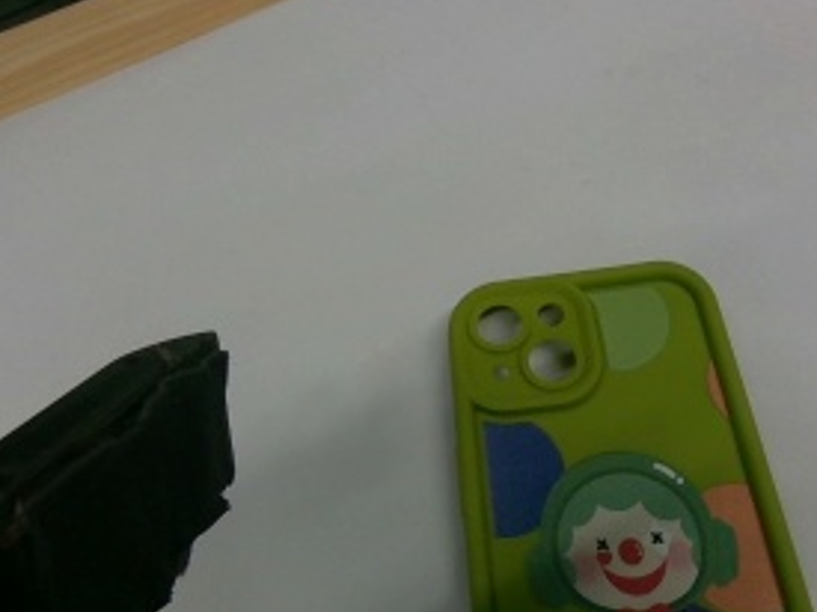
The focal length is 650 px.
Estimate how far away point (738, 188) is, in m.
0.21
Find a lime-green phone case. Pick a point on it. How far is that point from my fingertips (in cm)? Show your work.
Where the fingertips would meet: pixel (542, 379), depth ≈ 11.4 cm
Lime-green phone case: pixel (637, 589), depth ≈ 14.7 cm
Forward = object depth - fingertip depth = 14.7 - 11.4 = 3.3 cm
Right of the fingertips ≈ 2.5 cm
Down from the fingertips ≈ 5.0 cm
Total distance = √(forward² + right² + down²) = √(3.3² + 2.5² + 5.0²) = 6.5 cm
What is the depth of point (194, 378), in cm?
7.4
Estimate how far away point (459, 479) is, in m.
0.16
